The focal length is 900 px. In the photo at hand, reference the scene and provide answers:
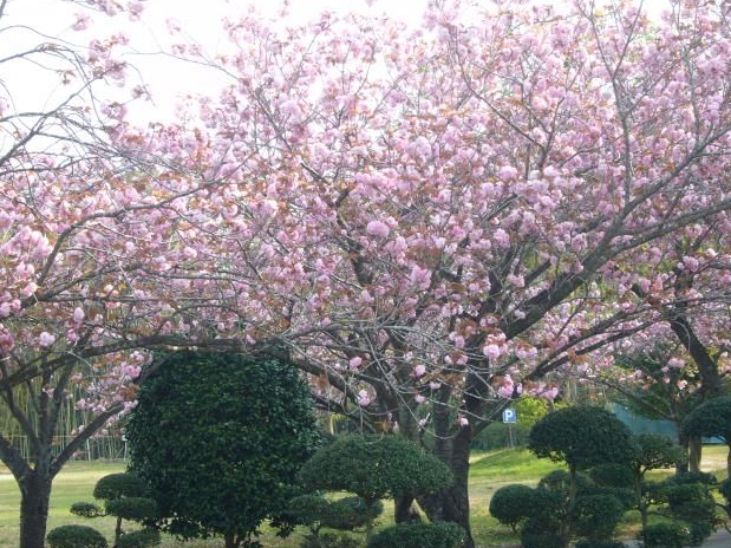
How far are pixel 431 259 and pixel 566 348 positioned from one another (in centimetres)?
203

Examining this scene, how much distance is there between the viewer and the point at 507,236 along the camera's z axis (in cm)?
696

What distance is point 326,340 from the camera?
317 inches

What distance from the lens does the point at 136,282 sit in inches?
265

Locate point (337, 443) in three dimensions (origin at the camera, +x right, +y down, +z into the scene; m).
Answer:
(-0.23, 1.38, 7.35)

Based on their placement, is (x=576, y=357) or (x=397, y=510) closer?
(x=576, y=357)

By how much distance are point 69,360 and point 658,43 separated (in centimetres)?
569

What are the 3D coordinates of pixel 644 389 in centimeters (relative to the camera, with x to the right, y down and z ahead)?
(494, 204, 1598)

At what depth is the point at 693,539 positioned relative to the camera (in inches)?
338

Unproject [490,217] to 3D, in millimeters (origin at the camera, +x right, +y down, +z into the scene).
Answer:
(1056, -473, 7600)

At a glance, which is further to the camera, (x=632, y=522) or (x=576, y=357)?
(x=632, y=522)

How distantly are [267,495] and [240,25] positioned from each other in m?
4.35

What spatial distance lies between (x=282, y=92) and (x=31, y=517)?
4.93 metres

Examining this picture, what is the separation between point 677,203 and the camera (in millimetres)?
7614

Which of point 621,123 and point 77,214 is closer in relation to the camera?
point 77,214

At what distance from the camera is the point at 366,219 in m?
7.42

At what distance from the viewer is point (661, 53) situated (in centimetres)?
796

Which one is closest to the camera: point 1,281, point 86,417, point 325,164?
point 1,281

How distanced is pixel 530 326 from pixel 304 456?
8.35 feet

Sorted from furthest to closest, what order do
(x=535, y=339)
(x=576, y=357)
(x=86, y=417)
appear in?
1. (x=86, y=417)
2. (x=535, y=339)
3. (x=576, y=357)

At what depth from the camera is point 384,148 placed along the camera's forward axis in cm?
774

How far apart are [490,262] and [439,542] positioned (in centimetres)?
255

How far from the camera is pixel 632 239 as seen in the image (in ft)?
25.4
